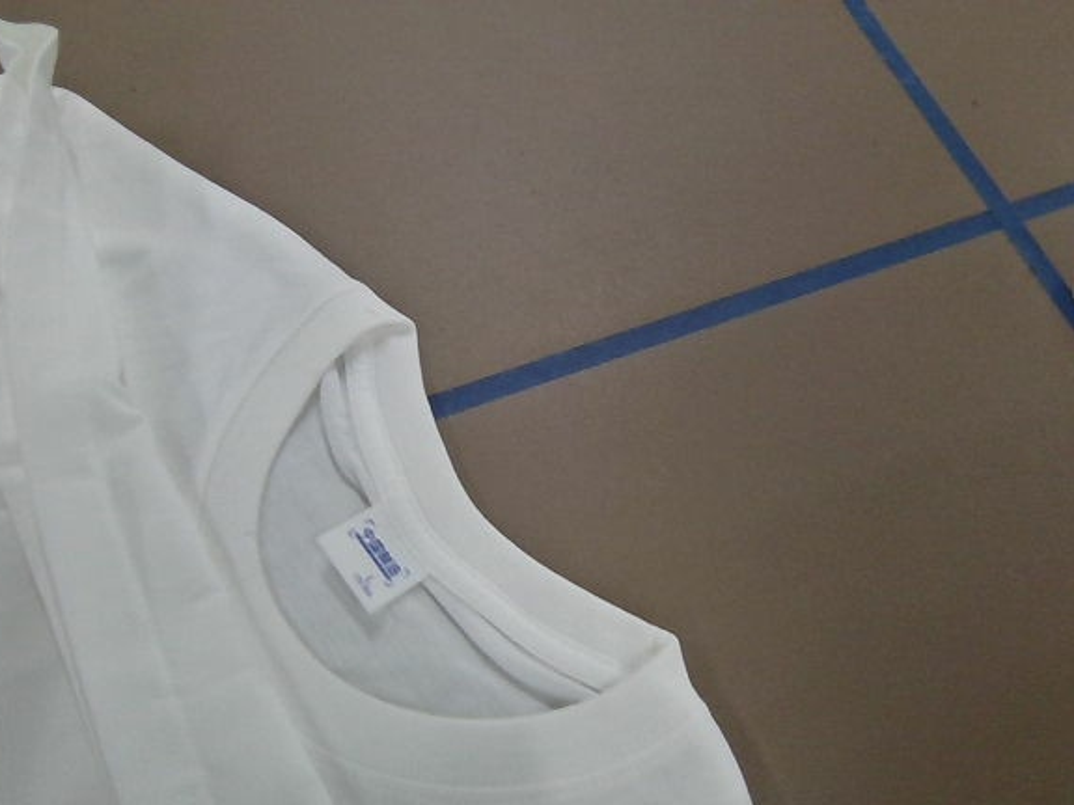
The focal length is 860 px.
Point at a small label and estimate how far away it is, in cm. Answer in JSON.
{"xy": [366, 550], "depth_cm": 28.7}
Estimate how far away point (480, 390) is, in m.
0.316
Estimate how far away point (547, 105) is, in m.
0.371
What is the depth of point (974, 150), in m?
0.371
